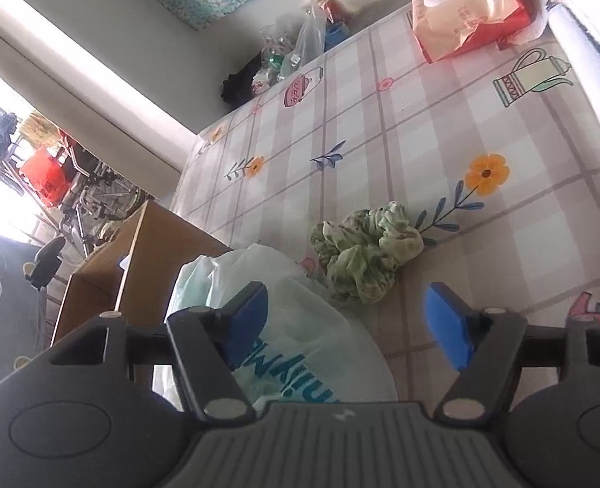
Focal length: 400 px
Where in the image can you see a plastic bag? Don't guess: give "skip" if it isn't shown.
(x=285, y=326)
Range to the crumpled green cloth? Don't use digits. Don't guess: give "skip" if it isn't shown.
Eleven inches.
For this image, determine the depth of the spot at (x=335, y=391). Don't use digits.
Nine inches.
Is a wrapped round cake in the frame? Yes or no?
No.
